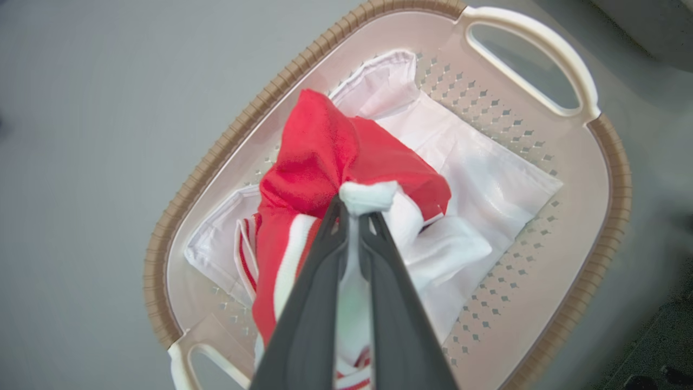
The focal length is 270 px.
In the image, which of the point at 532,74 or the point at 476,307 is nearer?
the point at 476,307

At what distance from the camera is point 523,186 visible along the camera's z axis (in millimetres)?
235

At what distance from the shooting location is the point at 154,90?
329 millimetres

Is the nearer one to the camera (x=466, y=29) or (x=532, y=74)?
(x=466, y=29)

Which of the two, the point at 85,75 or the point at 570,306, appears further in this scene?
the point at 85,75

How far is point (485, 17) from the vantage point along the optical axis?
0.564ft

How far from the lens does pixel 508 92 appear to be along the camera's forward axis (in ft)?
0.681

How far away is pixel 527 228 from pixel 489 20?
6.79 inches

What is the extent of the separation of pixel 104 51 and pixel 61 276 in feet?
0.967

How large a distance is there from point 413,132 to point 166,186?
299 millimetres

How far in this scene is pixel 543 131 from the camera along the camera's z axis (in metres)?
0.207

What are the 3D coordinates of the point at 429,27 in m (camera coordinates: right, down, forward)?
(0.062, -0.119, 0.196)

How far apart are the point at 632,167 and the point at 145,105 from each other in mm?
633

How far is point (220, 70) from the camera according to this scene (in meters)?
0.332

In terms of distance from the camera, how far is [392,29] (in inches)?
7.78

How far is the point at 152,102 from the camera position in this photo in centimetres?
32.7

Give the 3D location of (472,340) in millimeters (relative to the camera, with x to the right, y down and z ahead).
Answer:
(98, 121, 201)
